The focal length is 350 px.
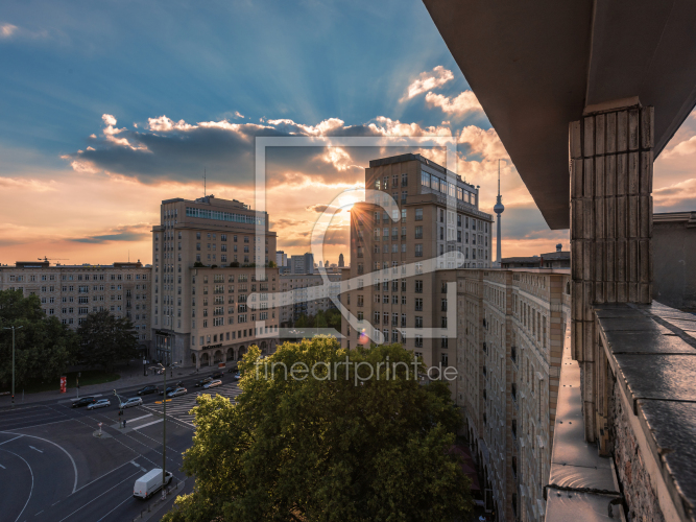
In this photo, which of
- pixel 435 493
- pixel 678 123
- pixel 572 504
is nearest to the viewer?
pixel 572 504

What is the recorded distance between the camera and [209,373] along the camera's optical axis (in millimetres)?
56153

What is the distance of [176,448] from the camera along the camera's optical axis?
1235 inches

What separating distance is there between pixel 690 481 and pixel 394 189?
138 feet

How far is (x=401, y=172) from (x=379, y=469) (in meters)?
33.2

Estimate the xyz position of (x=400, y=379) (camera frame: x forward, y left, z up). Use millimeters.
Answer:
(17936, -2727, -6159)

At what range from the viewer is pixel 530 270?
14.1 meters

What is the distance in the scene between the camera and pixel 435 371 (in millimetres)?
36718

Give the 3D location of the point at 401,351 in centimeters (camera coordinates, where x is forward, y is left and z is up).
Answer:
(2187, -339, -573)

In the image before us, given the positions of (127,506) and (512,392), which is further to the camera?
(127,506)

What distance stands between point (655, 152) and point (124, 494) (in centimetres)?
3446

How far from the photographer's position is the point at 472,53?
5.72 meters

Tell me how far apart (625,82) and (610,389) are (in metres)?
4.43

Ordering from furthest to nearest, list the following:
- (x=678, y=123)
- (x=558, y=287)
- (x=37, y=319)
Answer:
(x=37, y=319), (x=558, y=287), (x=678, y=123)

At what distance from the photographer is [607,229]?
5.51 m

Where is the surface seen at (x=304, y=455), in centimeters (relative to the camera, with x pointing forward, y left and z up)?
(1583, 198, -887)

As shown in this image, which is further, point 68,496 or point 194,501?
point 68,496

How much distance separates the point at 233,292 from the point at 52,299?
3167cm

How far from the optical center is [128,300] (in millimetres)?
68774

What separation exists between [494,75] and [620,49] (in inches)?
82.3

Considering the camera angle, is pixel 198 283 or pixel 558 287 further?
pixel 198 283

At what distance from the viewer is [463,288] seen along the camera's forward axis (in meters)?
33.4

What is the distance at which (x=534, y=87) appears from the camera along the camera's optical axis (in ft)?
21.1
